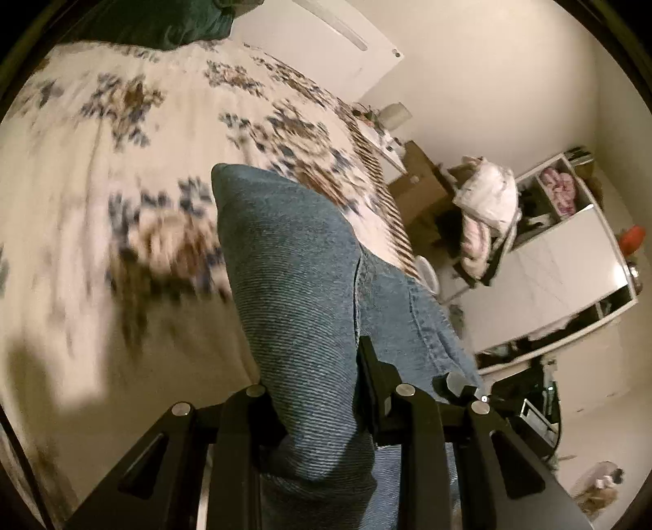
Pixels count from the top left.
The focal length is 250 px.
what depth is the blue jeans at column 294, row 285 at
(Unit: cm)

roughly 9.5 centimeters

